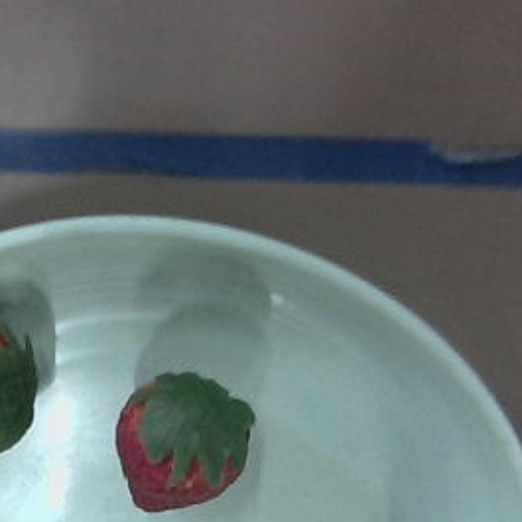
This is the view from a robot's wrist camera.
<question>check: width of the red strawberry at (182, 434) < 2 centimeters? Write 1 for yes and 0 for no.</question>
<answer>0</answer>
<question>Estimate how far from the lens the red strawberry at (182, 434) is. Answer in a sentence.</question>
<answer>The depth of the red strawberry at (182, 434) is 20.3 centimeters.</answer>
